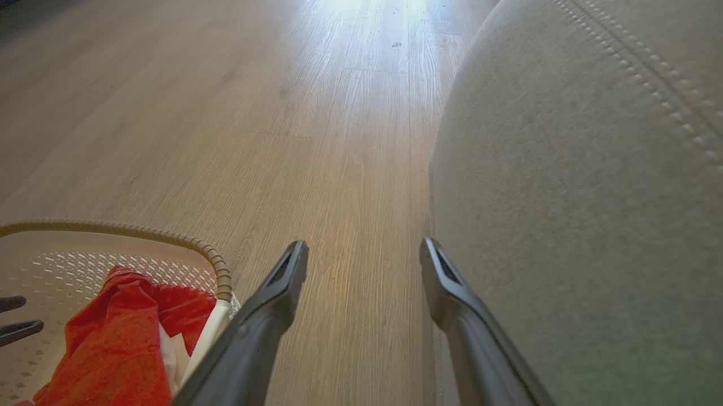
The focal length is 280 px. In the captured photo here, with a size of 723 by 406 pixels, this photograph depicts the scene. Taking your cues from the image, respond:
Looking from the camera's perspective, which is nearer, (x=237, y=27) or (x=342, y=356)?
(x=342, y=356)

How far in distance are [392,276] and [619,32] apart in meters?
0.35

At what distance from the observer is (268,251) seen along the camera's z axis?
16.70 inches

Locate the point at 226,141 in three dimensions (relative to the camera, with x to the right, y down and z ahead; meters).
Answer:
(-0.278, -0.126, 0.577)

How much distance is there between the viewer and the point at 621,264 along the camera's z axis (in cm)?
9.0

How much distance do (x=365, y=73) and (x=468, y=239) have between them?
668mm

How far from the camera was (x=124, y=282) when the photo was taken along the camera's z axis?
0.959 feet

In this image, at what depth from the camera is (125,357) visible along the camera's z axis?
0.26 metres

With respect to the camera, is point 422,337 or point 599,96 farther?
point 422,337

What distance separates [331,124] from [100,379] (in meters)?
0.53

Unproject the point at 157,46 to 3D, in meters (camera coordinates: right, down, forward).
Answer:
(-0.643, -0.495, 0.858)

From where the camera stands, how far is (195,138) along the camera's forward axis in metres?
0.58

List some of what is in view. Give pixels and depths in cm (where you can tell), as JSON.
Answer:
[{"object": "basket", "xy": [169, 242]}, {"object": "seat", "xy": [576, 197], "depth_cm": 11.3}]

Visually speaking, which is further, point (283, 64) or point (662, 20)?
point (283, 64)

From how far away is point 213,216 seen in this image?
46.2cm

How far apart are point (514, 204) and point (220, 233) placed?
1.388 ft

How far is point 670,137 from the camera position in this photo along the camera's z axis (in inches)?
3.27

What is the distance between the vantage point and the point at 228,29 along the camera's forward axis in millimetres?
931
